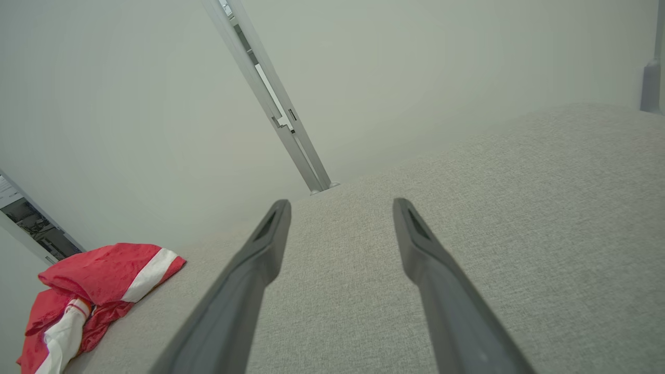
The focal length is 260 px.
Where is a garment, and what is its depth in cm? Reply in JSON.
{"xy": [102, 278], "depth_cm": 40.6}
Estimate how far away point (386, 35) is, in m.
0.629
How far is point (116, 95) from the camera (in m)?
0.721
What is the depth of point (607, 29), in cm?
59.4
